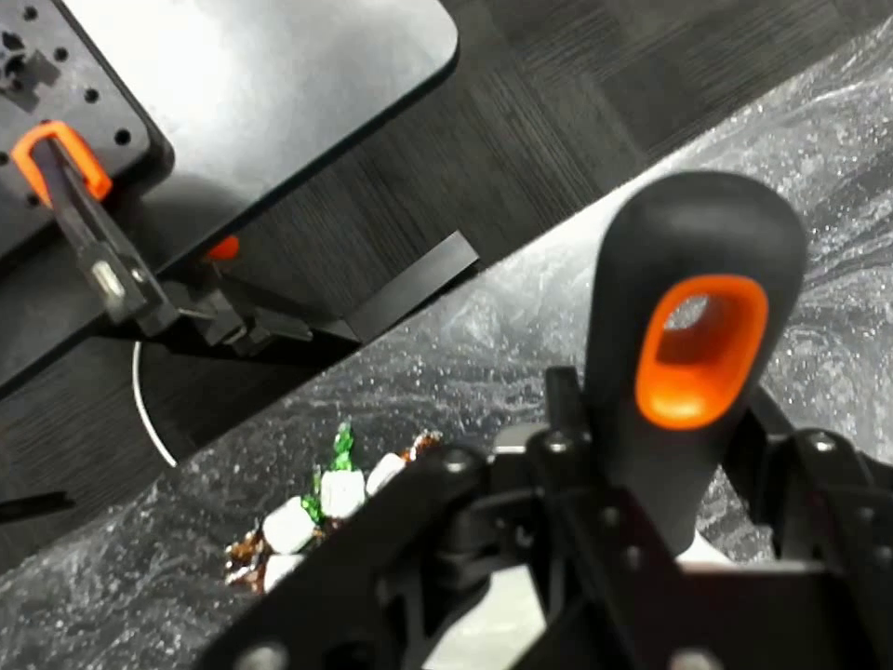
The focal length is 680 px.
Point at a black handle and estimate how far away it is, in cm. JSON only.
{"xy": [701, 218], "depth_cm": 11.3}
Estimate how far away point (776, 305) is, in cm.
12.1
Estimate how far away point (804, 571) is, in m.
0.097
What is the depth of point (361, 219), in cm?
142.8
